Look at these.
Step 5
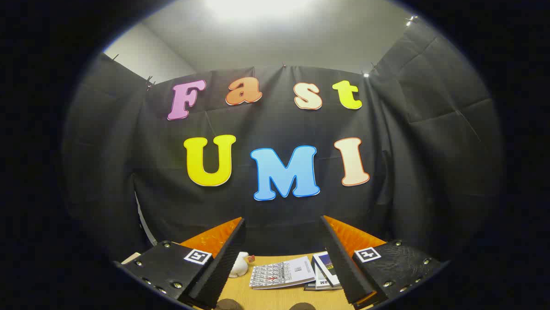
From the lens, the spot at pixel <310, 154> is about 79.8 centimeters away.
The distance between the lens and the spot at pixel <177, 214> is 71.9 centimeters.
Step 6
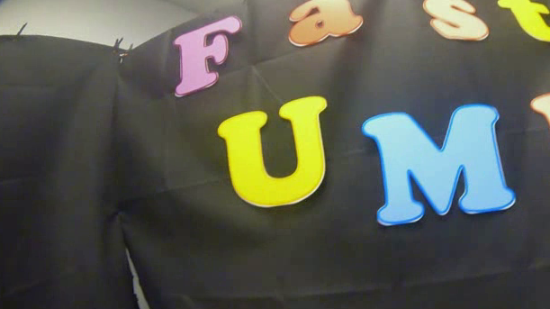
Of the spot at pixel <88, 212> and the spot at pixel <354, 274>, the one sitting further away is the spot at pixel <88, 212>.
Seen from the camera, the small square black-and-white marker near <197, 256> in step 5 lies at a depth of 6.2 centimeters.
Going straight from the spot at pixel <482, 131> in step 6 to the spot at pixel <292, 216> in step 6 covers 55.0 centimeters.
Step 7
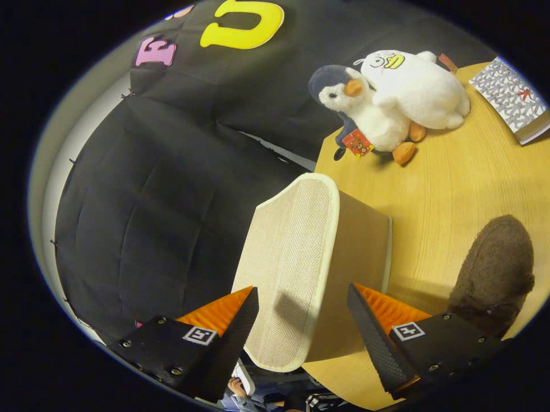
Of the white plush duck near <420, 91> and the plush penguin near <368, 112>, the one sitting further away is the plush penguin.
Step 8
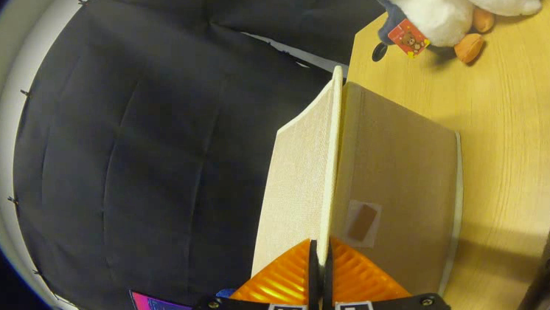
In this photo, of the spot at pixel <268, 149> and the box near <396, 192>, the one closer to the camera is the box near <396, 192>.
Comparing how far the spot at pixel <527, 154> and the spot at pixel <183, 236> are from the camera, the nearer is the spot at pixel <527, 154>.
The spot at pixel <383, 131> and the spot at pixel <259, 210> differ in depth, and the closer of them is the spot at pixel <383, 131>.
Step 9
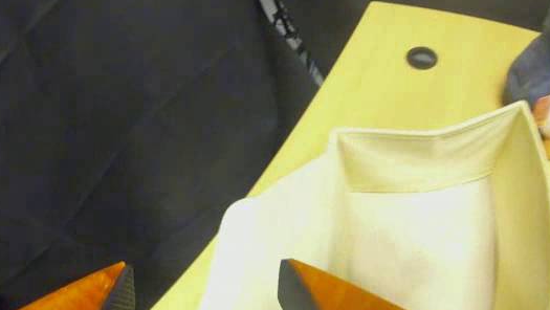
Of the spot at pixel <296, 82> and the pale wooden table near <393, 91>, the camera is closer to the pale wooden table near <393, 91>.
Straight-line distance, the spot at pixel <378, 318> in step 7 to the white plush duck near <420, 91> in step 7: 30.0 centimeters.
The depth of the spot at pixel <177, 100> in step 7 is 79.3 centimeters.
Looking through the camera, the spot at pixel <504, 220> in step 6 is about 51.8 centimeters away.
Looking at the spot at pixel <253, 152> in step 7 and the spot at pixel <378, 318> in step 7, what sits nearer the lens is the spot at pixel <378, 318> in step 7.
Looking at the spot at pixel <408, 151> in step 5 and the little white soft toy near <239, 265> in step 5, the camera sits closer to the little white soft toy near <239, 265> in step 5.
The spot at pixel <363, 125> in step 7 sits 25.9 centimeters from the camera.
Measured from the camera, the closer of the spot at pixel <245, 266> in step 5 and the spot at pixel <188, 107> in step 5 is the spot at pixel <245, 266> in step 5.
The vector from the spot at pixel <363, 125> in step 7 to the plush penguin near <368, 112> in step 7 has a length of 3.2 centimeters.
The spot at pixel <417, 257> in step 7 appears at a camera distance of 18.7 centimeters.
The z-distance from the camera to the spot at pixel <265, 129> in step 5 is 83.9 centimeters.
